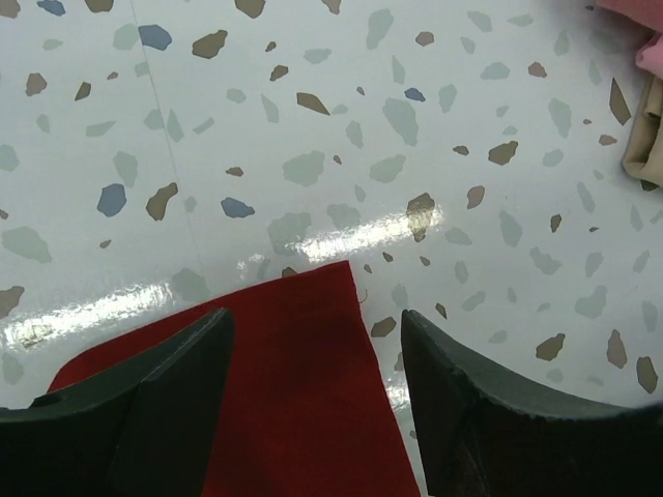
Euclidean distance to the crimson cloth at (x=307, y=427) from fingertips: 0.072 m
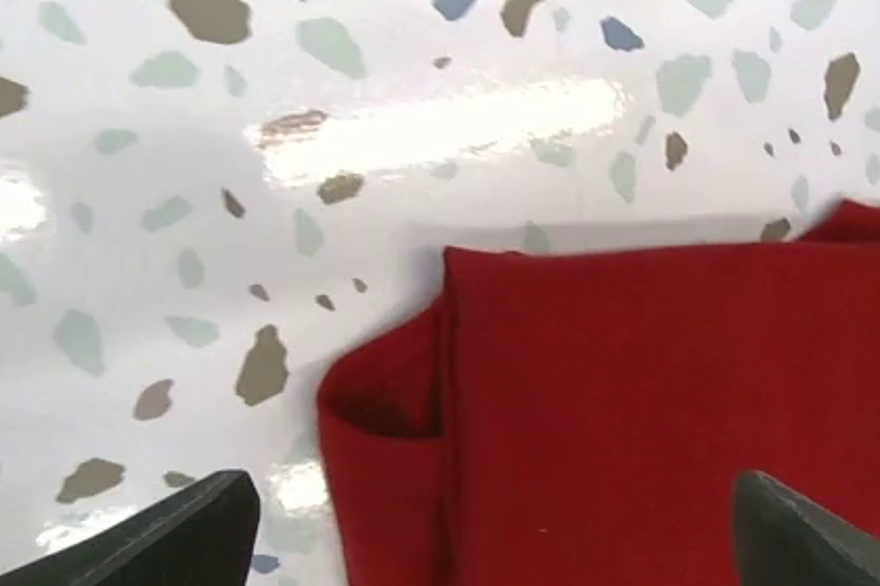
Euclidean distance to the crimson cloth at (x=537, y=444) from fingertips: 0.103 m
